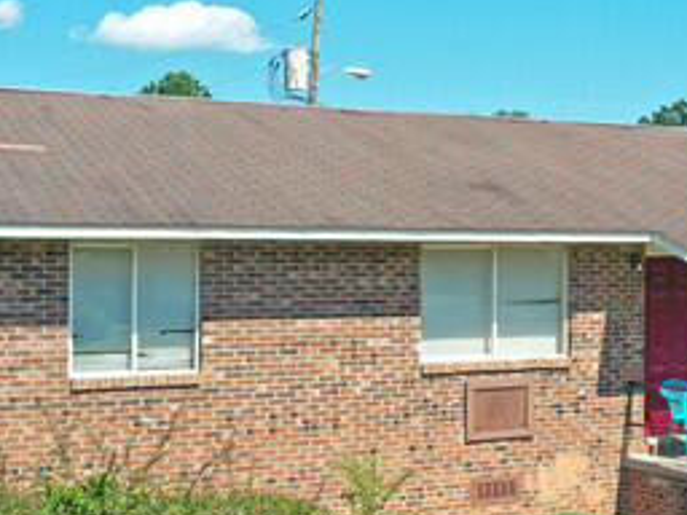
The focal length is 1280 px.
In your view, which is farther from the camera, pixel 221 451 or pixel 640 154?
pixel 640 154

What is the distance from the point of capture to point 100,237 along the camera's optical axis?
425 inches

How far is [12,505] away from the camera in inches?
353

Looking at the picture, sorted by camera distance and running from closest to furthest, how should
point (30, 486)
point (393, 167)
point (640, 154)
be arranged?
point (30, 486) < point (393, 167) < point (640, 154)

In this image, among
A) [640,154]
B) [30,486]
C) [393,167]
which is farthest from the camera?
[640,154]

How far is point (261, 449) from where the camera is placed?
38.0 ft

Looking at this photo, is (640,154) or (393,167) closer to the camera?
(393,167)

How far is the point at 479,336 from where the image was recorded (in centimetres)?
1253

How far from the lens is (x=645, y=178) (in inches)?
596

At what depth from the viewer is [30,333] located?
10975 millimetres

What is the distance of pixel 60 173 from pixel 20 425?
2510mm

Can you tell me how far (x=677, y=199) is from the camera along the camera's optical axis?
1417cm

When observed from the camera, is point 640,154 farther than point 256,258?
Yes

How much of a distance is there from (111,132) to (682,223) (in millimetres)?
6155

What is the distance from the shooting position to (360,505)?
11.4 metres

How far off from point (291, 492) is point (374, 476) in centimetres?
104

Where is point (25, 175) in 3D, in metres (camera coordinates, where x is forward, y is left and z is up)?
(11.90, 2.76, 0.70)

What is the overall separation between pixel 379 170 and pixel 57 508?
6.01 metres

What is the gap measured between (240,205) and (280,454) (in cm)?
228

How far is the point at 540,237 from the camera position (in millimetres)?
12209

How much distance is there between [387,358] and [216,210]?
81.6 inches

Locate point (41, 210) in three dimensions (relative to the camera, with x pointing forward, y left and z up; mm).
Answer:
(10863, 2401, 361)

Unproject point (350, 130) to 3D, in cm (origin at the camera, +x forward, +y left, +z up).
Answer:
(1590, -10, 154)
